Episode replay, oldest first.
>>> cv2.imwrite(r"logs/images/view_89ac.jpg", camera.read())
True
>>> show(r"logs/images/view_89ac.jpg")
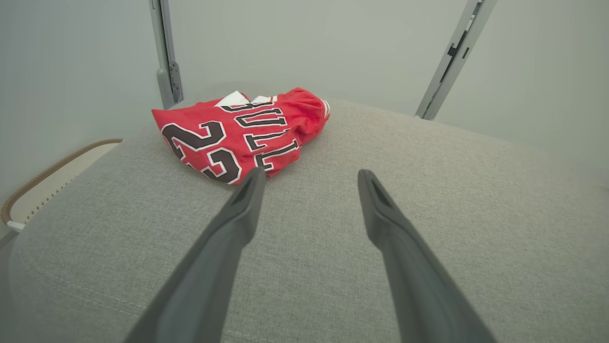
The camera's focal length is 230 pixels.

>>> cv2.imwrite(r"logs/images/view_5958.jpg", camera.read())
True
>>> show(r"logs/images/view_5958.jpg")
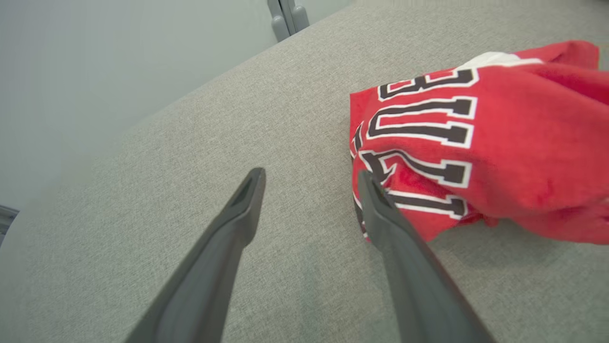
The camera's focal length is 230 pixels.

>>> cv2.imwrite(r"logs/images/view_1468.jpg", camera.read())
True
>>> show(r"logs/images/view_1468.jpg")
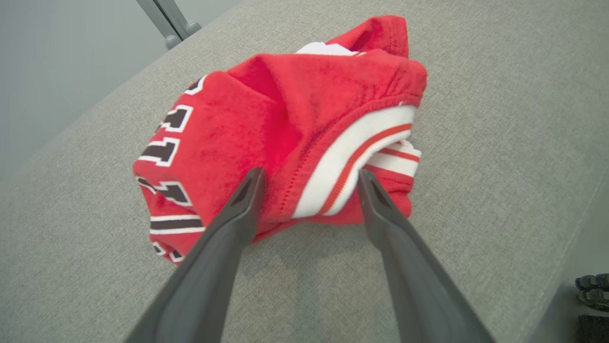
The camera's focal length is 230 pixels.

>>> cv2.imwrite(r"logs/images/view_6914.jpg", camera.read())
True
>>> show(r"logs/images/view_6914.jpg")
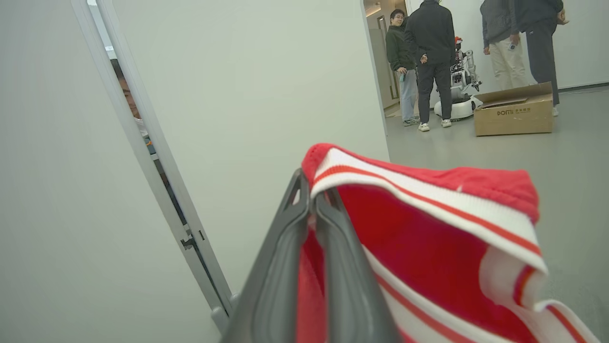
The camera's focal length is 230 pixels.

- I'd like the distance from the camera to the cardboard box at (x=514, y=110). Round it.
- 78 inches.
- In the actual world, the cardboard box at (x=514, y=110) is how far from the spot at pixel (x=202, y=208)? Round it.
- 102 inches.
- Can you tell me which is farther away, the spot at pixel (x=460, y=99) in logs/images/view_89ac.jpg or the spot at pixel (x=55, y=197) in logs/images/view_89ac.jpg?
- The spot at pixel (x=460, y=99) in logs/images/view_89ac.jpg.
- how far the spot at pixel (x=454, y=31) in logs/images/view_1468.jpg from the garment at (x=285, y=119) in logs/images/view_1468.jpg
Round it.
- 9 inches.
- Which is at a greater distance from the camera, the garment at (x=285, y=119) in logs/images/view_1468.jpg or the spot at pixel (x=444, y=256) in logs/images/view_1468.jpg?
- The spot at pixel (x=444, y=256) in logs/images/view_1468.jpg.
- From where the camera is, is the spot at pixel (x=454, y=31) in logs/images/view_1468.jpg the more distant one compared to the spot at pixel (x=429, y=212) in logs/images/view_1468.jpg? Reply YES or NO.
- YES.
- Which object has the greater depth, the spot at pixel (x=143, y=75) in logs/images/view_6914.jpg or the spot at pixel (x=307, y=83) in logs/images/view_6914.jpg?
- The spot at pixel (x=307, y=83) in logs/images/view_6914.jpg.
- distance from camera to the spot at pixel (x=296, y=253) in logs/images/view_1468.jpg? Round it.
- 6 inches.
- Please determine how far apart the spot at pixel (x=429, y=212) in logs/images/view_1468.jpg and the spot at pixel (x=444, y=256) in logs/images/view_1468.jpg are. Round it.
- 1 inch.
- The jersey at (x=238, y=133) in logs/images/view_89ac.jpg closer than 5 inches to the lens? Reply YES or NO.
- NO.
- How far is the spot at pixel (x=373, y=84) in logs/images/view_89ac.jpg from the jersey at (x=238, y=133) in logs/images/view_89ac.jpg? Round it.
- 28 inches.
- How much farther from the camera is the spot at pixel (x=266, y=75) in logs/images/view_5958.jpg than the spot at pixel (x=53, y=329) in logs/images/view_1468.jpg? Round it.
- 6 inches.
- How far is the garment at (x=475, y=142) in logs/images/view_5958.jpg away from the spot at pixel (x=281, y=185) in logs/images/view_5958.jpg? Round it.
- 6 inches.
